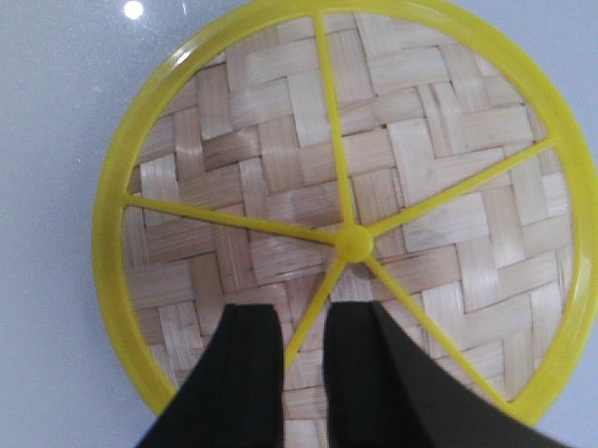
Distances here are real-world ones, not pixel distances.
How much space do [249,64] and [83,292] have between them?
129 millimetres

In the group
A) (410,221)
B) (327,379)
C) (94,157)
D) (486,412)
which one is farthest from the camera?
(94,157)

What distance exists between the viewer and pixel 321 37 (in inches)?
7.60

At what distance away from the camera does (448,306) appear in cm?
18.0

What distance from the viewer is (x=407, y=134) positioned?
0.182 meters

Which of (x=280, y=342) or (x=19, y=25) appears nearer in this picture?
(x=280, y=342)

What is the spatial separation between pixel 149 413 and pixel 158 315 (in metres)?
0.055

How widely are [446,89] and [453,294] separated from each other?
3.26 inches

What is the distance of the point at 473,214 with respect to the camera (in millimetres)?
182

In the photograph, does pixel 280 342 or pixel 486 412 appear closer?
pixel 486 412

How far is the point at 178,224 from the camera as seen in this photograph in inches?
7.41

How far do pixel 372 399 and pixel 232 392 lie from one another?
25 mm

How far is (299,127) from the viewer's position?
0.604ft

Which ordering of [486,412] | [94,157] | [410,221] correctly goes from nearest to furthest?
[486,412] < [410,221] < [94,157]

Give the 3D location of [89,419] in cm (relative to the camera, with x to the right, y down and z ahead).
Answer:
(-9.5, 9.5, 21.3)

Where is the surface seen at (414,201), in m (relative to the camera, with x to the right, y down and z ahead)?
(0.046, -0.005, 0.178)

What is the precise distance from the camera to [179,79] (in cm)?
19.7

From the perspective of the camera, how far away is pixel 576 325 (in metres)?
0.194

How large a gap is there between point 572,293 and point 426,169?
82 millimetres

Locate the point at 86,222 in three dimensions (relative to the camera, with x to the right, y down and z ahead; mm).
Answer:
(-98, 4, 216)

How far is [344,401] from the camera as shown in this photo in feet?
0.273

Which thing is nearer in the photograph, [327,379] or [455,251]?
[327,379]

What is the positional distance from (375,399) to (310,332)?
0.097 m
